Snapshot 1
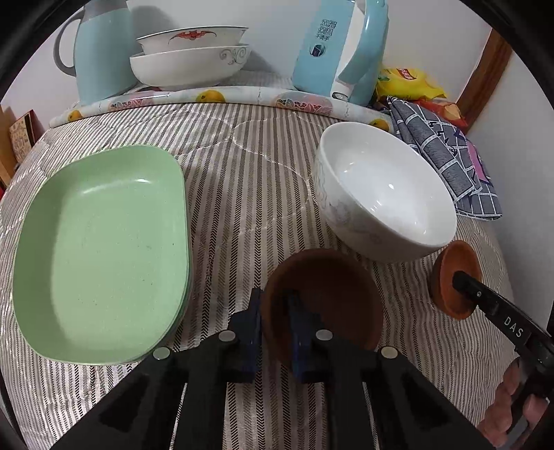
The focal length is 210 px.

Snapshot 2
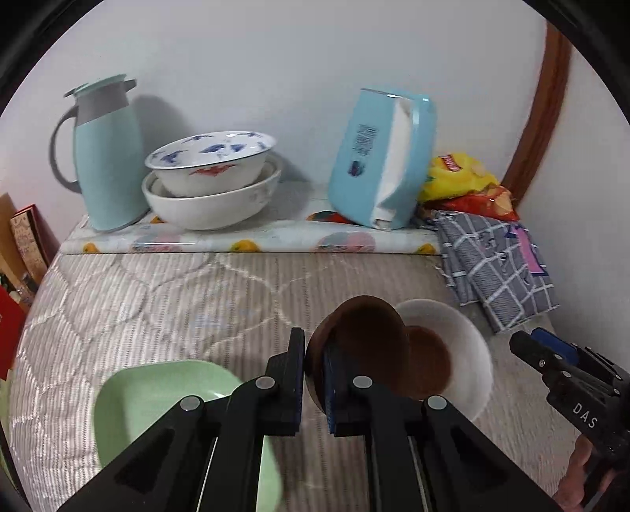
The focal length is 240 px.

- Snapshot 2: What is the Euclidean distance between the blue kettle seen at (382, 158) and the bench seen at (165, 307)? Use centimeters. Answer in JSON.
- {"answer_cm": 31.0}
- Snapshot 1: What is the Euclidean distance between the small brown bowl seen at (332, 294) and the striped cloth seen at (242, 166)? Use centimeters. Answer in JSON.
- {"answer_cm": 13.2}
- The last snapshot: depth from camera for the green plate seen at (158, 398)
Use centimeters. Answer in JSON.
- {"answer_cm": 15.3}
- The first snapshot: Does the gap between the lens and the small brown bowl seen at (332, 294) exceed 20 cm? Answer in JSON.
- {"answer": false}
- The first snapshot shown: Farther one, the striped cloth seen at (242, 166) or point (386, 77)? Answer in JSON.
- {"answer": "point (386, 77)"}
